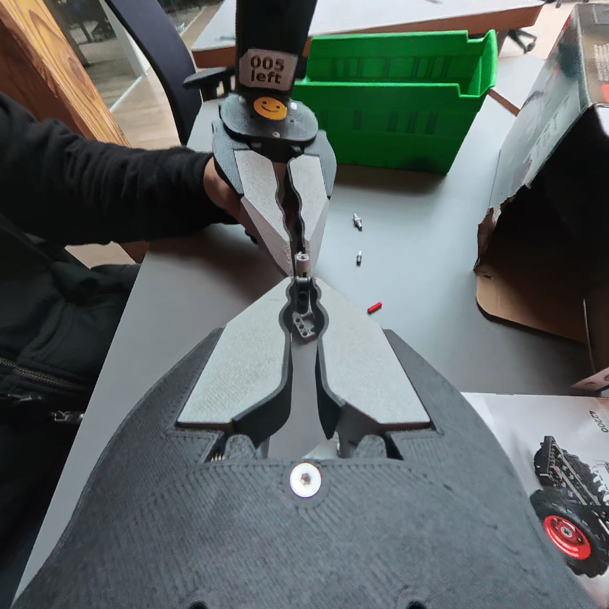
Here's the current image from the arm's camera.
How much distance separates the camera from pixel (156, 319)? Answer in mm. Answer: Approximately 267 mm.
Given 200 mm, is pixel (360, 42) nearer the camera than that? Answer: No.
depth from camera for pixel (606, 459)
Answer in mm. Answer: Approximately 150 mm.
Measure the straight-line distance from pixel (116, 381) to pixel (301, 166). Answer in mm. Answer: Approximately 245 mm.
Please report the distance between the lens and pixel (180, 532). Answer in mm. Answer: Approximately 43 mm.
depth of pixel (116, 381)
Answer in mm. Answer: Approximately 233 mm.
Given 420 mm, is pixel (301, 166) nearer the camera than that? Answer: Yes.
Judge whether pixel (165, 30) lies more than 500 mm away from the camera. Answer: Yes.
